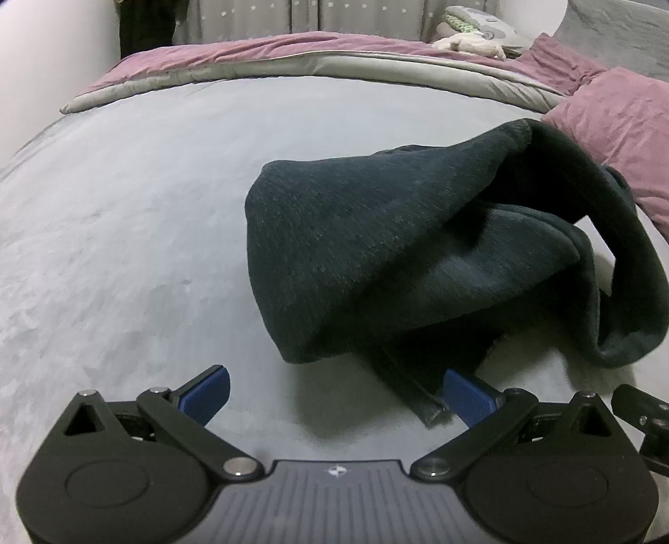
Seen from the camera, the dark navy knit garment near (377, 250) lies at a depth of 11.0 cm.
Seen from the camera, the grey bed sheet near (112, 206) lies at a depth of 35.8 cm.
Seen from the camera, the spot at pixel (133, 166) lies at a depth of 43.9 cm.
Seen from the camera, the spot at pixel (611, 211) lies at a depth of 13.1 cm.
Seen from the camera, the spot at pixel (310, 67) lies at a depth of 79.9 cm.
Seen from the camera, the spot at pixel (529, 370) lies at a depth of 20.9 cm.
